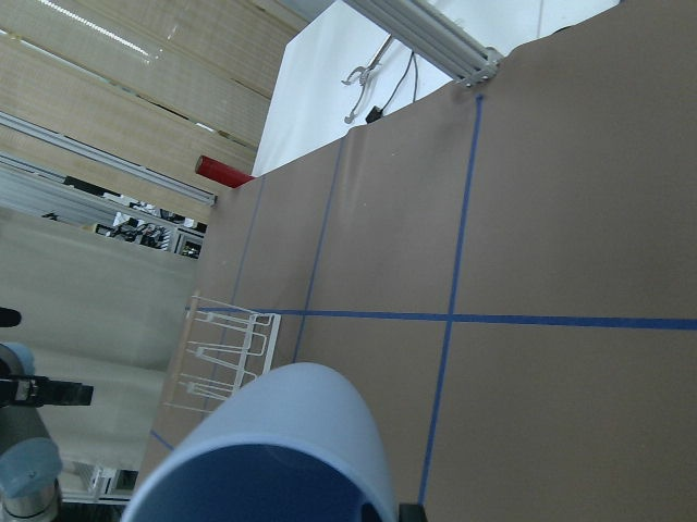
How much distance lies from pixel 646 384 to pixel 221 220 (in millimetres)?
1263

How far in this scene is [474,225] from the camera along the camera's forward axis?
66.3 centimetres

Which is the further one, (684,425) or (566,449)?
(566,449)

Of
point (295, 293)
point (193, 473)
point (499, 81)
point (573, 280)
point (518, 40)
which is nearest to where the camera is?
point (193, 473)

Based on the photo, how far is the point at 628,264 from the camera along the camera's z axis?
48.7 cm

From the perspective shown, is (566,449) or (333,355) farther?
(333,355)

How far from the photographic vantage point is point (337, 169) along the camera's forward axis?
1.014 metres

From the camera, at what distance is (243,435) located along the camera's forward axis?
125 millimetres

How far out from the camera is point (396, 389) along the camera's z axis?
0.689 m

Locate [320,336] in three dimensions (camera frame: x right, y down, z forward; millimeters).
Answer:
(-49, 136, 881)

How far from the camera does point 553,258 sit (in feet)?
1.817

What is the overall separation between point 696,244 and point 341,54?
3.928 ft

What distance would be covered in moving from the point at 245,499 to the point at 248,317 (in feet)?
3.324

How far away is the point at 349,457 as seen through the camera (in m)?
0.127

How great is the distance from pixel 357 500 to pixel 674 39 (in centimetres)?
56.9

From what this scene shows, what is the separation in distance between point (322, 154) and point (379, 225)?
12.35 inches

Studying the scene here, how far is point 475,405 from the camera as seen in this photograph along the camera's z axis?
1.895 feet

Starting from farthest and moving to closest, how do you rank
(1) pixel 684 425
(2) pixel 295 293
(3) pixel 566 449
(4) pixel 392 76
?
(4) pixel 392 76 > (2) pixel 295 293 > (3) pixel 566 449 > (1) pixel 684 425

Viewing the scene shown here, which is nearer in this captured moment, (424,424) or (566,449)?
(566,449)

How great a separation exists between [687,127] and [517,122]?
0.692ft

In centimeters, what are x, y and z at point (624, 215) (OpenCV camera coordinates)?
(27.7, -4.4, 50.4)

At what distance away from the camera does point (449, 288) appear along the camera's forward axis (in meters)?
0.669

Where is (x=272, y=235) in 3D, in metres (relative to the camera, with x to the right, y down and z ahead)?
(-0.178, -0.056, 1.176)
